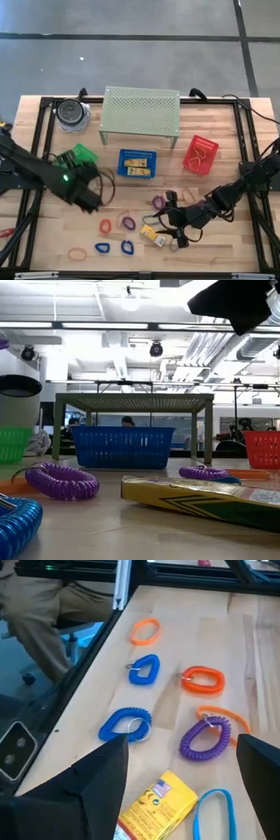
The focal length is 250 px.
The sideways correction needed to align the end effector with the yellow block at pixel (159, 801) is 0.6 inches left.
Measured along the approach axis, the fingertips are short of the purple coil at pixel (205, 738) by 5.7 inches.
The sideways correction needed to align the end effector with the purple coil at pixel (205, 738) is 1.3 inches right.
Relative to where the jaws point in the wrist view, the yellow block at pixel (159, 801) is 4.0 inches down.
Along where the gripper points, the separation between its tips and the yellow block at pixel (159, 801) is 2.9 inches.
